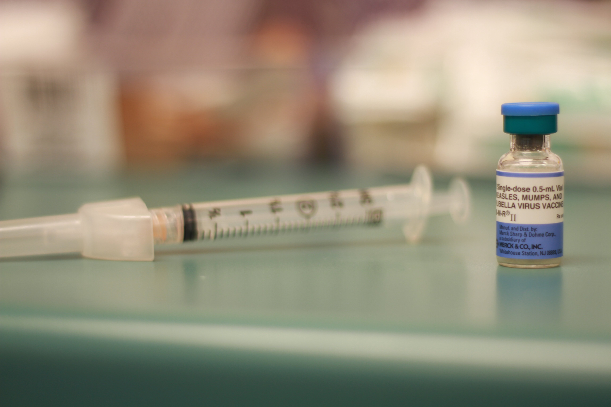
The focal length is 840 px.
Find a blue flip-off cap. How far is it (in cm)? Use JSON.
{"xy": [530, 108], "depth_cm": 19.5}
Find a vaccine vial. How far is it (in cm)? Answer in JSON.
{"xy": [529, 190], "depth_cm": 19.8}
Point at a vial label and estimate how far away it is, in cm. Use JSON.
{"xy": [530, 215], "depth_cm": 20.0}
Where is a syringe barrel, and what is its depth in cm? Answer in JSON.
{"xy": [295, 213], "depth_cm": 23.8}
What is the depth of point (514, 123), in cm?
19.9
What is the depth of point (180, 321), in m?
0.168
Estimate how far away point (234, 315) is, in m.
0.169
